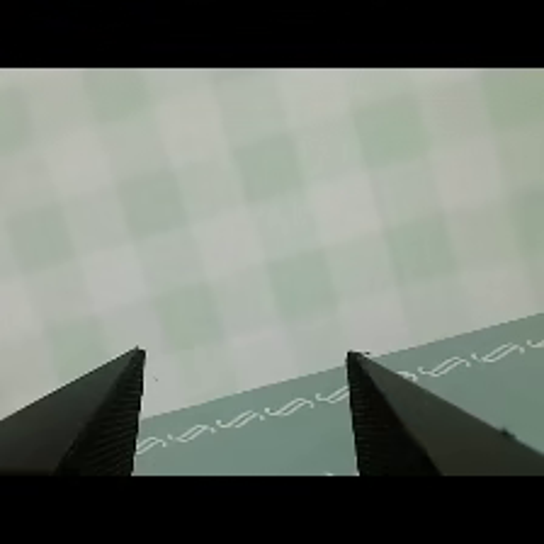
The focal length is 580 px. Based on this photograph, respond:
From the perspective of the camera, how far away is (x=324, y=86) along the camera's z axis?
14.16 inches

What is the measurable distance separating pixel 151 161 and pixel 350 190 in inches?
5.04

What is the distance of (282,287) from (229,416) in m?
0.095

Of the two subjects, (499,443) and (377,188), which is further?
(377,188)

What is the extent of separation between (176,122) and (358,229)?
0.134m

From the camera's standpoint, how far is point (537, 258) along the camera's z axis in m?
0.366

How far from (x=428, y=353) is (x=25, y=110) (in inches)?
11.95

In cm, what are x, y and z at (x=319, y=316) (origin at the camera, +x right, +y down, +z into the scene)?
(4.3, 2.3, 38.0)

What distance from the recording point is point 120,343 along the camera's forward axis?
391 millimetres

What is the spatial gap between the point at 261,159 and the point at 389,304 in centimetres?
12.5

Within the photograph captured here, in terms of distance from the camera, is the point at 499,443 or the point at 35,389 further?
the point at 35,389

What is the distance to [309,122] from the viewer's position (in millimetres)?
363

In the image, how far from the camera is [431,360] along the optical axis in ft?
1.245

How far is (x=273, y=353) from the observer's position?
385mm

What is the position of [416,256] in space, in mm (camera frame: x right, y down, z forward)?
(104, -16, 371)

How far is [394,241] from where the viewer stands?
370 mm

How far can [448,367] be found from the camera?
14.94 inches

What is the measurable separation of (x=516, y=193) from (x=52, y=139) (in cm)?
29.5

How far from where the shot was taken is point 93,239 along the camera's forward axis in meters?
0.382

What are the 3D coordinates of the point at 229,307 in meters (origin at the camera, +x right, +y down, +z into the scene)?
(-0.016, 0.017, 0.383)
